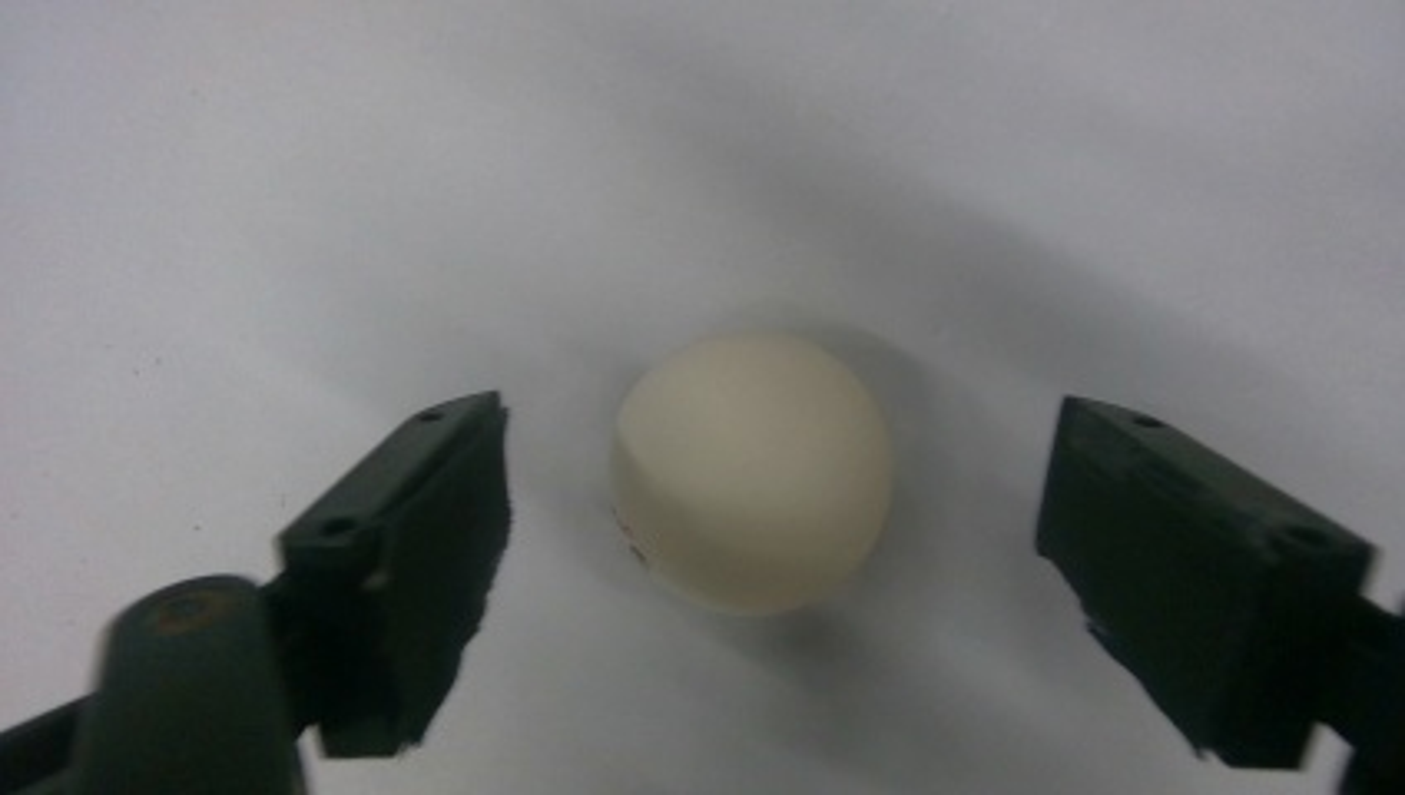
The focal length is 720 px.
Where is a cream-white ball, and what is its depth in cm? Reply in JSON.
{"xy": [753, 475], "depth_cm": 8.9}
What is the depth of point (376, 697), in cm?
6.6
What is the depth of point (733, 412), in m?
0.090
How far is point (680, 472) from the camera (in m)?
0.092
